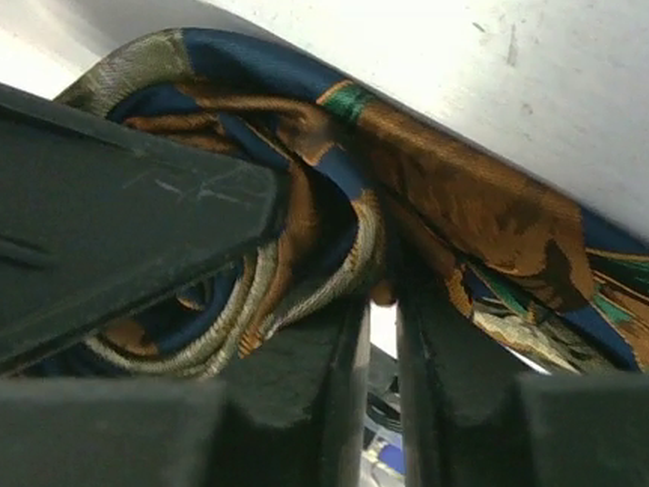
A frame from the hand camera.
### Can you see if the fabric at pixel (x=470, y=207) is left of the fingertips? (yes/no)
no

